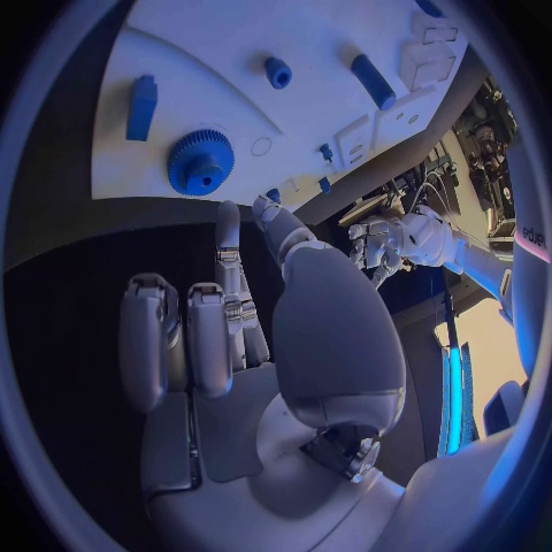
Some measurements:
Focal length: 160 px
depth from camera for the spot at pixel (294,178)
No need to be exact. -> Its depth is about 9 inches.
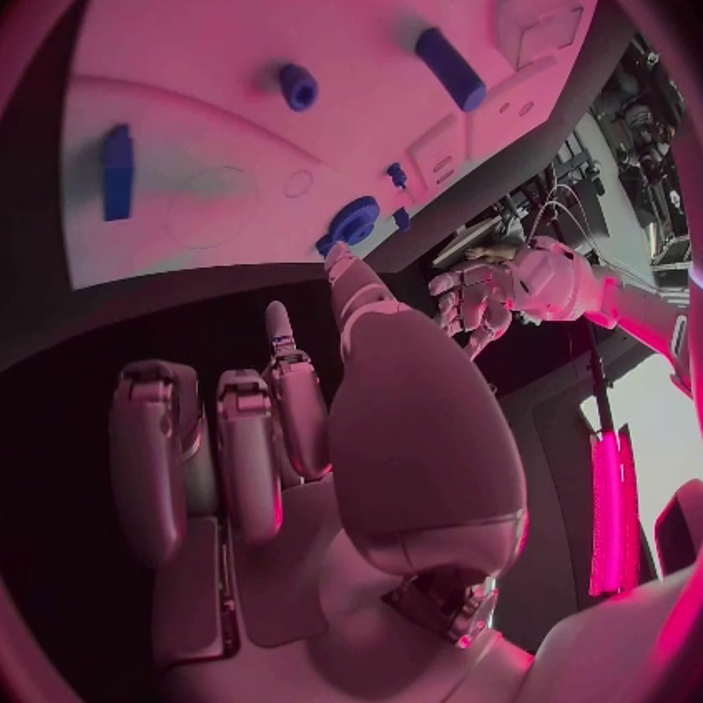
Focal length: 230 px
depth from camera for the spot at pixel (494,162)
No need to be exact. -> Its depth is about 11 inches.
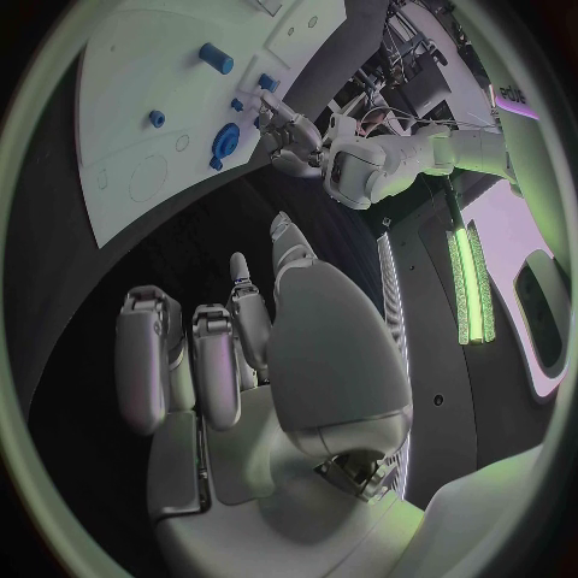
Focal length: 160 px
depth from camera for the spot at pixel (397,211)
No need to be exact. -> Its depth is about 96 inches.
